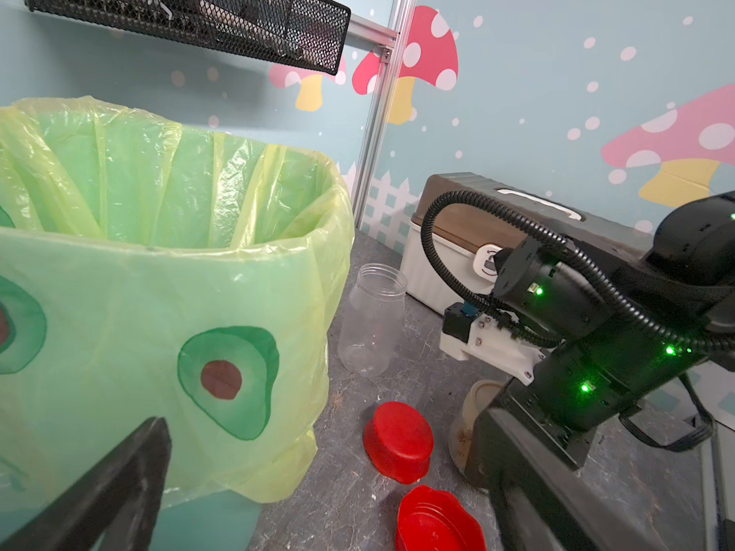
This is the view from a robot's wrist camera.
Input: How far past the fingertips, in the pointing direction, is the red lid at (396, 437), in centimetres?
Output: 15.7
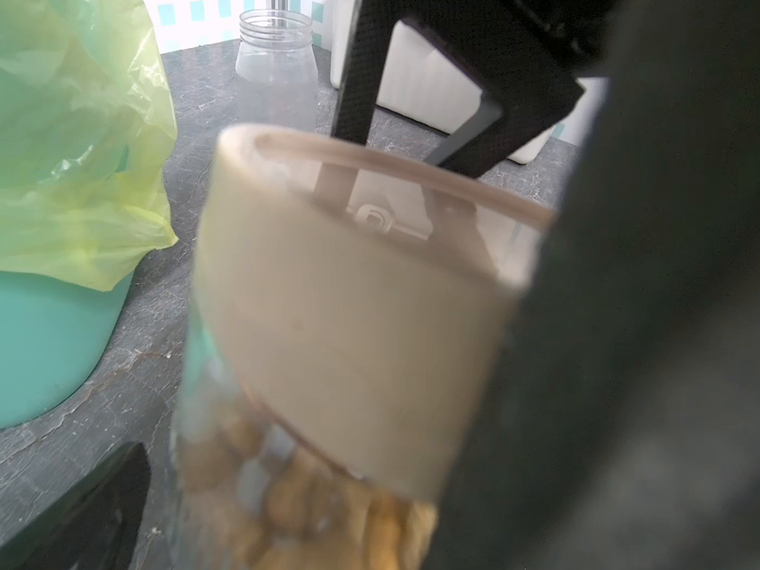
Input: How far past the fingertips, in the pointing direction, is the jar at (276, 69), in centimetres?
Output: 27.2
